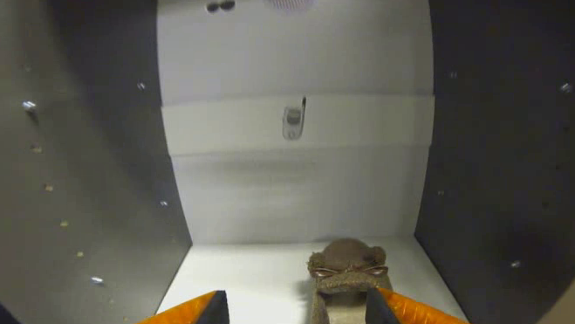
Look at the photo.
Operator: Does the camera see the spot at pixel 465,88 from a shorter distance than the spot at pixel 422,243?
Robot: yes
Operator: Does the camera see the spot at pixel 474,178 from a shorter distance than the spot at pixel 266,201?
Robot: yes
Operator: Does the camera see the spot at pixel 121,32 from a shorter distance than the spot at pixel 430,285?
Robot: yes
Operator: Give me the depth of the spot at pixel 461,178. Answer in cm. Reply in plain English.
Robot: Roughly 28.5 centimetres.
Operator: How far apart are the spot at pixel 461,178 and the spot at pixel 266,201 in real space, point to point? Answer in cm. Reply in plain English.
Robot: Roughly 25.6 centimetres in a straight line.
